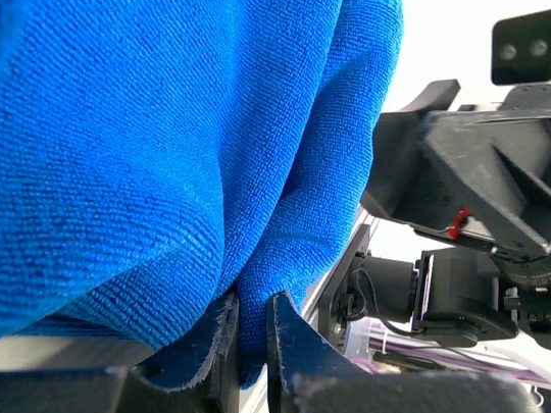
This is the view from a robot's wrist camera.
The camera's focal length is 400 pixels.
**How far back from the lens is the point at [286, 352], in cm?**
It's about 8.3 centimetres away.

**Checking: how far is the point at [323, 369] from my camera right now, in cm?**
7.0 centimetres, roughly.

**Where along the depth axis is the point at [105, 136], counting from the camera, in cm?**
That's 8.0 centimetres.

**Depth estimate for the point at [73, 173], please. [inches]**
About 2.8 inches from the camera.

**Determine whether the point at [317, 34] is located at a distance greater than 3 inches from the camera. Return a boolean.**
true

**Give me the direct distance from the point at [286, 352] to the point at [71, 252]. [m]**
I'd say 0.046 metres.

